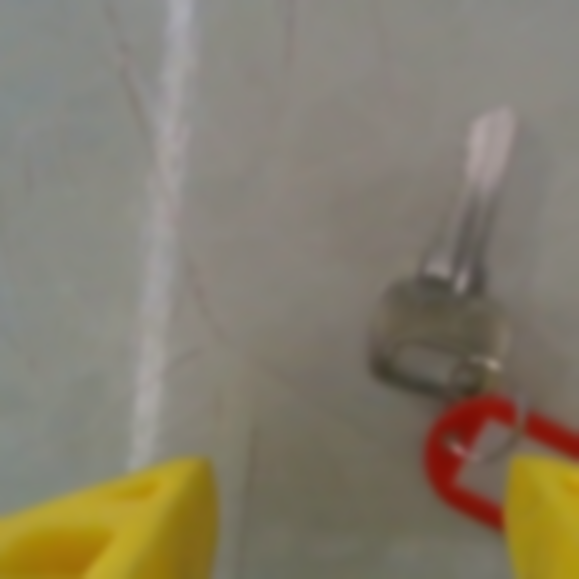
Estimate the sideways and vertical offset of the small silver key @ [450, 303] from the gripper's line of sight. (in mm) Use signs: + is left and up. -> -16, 15
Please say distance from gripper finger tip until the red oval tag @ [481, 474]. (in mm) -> 31
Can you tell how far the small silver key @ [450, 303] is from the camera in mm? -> 113
